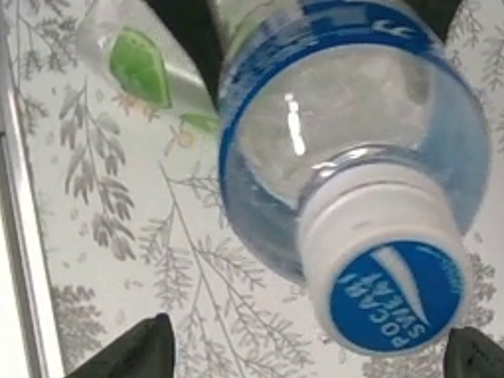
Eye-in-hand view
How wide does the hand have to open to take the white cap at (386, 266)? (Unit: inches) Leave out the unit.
1.1
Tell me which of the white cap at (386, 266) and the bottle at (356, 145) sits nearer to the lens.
white cap
